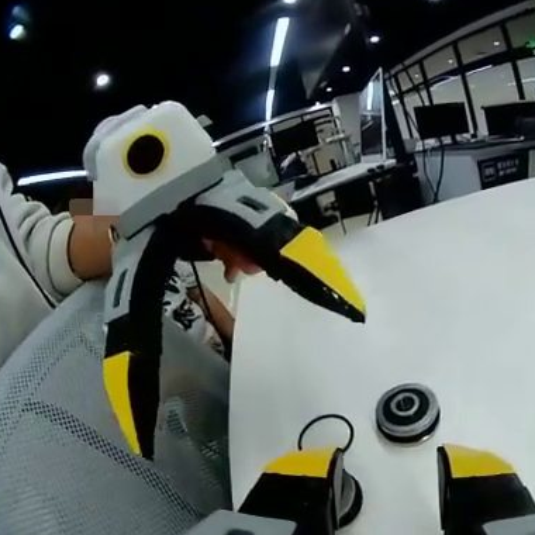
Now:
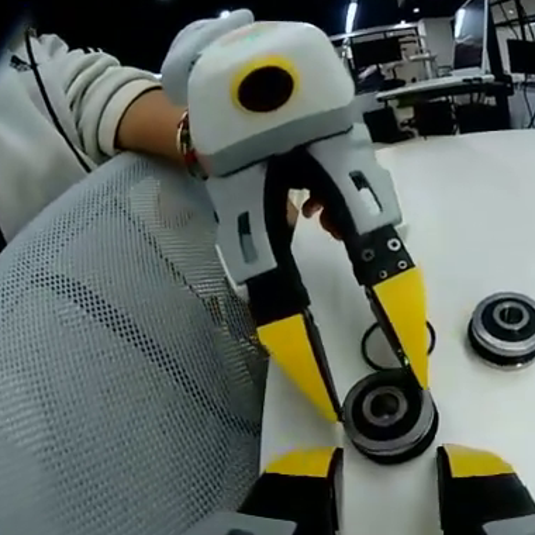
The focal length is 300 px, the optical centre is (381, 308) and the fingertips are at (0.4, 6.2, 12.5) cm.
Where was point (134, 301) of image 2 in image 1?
[115, 428]
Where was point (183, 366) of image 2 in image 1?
[162, 477]
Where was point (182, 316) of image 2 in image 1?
[154, 435]
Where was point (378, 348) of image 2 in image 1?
[312, 444]
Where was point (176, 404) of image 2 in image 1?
[162, 509]
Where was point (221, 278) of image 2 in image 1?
[179, 397]
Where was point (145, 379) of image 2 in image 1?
[135, 490]
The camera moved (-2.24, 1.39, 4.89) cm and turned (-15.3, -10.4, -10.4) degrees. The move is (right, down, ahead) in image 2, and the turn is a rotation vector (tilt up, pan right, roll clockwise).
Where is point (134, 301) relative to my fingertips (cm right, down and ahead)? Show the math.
In image 1: (115, 428)
Lens distortion: too large to triangulate
Depth by eye ≈ 14.9 cm
Right of the camera ≈ -16.5 cm
Down from the camera ≈ -0.4 cm
From the fingertips = (right, down, depth) - fingertips = (-16.5, -0.4, 14.9) - (0.4, 6.2, 12.5) = (-16.9, -6.6, 2.4) cm
Between the fingers? no
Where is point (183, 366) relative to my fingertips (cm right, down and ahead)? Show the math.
In image 1: (162, 477)
Lens distortion: too large to triangulate
Depth by eye ≈ 17.6 cm
Right of the camera ≈ -14.0 cm
Down from the camera ≈ 4.1 cm
From the fingertips = (right, down, depth) - fingertips = (-14.0, 4.1, 17.6) - (0.4, 6.2, 12.5) = (-14.4, -2.1, 5.1) cm
Between the fingers? no
